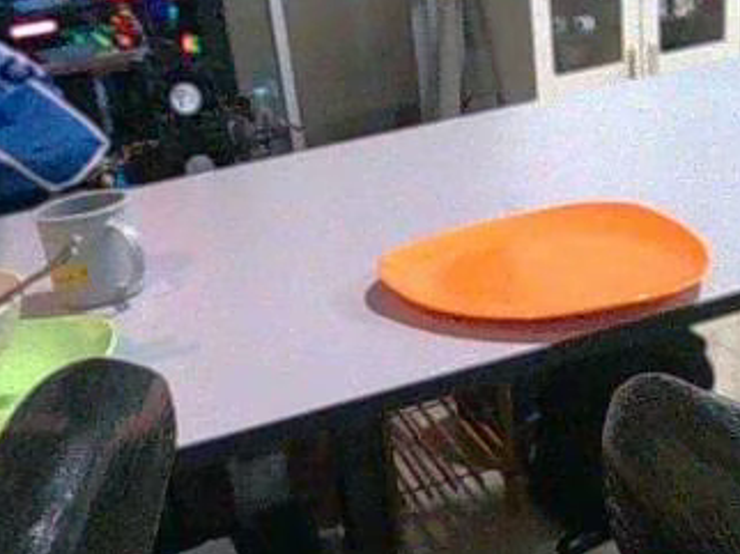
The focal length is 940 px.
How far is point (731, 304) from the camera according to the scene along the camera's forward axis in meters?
0.569

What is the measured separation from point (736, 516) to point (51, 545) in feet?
0.174

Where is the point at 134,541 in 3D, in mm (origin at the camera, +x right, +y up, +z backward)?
(-22, -25, -86)

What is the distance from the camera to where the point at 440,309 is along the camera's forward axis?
58.2 centimetres

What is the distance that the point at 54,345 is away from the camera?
0.609 metres

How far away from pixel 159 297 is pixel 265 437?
246 mm

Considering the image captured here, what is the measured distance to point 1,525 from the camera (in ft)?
0.218

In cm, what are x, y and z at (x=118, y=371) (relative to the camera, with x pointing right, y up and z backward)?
(-2.5, -0.9, -9.3)

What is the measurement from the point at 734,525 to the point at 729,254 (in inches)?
23.23

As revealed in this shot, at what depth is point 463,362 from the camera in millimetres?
532

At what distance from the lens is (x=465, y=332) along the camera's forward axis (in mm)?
570

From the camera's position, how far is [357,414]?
1.676 ft

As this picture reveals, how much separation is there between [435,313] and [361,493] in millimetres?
799

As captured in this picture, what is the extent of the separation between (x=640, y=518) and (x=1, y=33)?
64.22 inches

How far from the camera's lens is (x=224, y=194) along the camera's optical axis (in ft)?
3.244

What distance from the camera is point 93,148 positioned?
1.208 m

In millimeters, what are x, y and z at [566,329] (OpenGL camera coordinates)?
(111, -31, -543)
